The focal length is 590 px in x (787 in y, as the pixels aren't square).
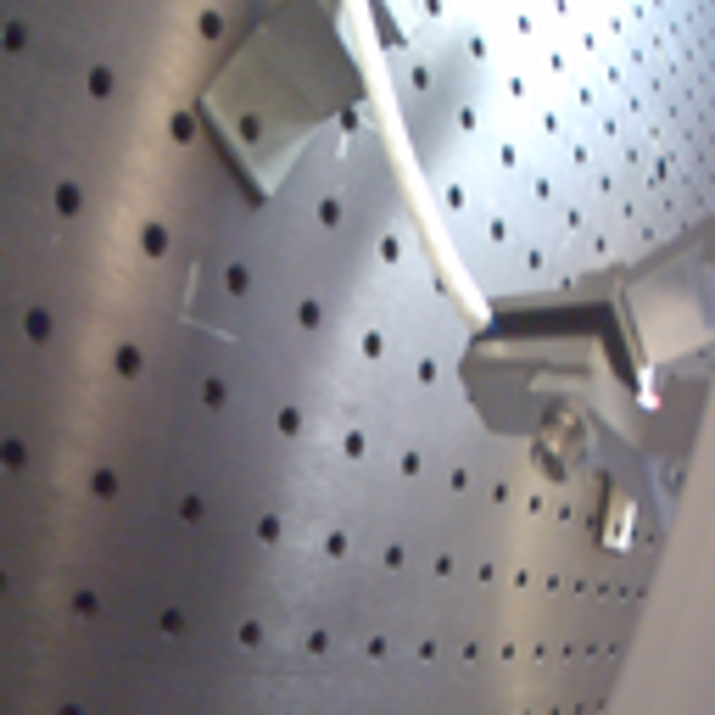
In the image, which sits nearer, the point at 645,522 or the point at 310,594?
the point at 310,594

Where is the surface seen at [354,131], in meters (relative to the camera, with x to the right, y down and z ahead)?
(-0.003, -0.055, 0.182)

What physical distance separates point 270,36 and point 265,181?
3.2 cm

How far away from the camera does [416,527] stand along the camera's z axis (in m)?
0.202

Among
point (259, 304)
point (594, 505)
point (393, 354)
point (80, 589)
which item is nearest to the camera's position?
point (80, 589)

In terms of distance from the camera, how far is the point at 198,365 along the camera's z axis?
0.153 metres

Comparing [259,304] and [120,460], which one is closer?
[120,460]

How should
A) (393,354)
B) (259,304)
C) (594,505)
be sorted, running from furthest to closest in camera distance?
(594,505) → (393,354) → (259,304)

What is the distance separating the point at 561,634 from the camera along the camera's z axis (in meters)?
0.262

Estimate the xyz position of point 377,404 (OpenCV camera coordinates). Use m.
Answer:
(0.005, 0.010, 0.190)

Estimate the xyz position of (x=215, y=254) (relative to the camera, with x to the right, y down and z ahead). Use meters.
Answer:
(-0.040, -0.022, 0.155)

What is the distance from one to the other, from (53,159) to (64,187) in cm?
1.8

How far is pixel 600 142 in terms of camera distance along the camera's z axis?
26.9 cm

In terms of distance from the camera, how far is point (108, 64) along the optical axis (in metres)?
0.135

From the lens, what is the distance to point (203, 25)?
6.28 inches

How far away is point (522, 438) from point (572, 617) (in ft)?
0.282

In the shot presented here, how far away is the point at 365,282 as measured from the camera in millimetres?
186

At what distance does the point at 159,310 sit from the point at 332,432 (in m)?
0.061

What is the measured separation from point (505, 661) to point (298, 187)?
0.172m

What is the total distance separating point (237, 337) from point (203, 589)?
0.054 meters

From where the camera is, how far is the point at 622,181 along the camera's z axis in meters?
0.283

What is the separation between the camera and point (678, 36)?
1.101 ft
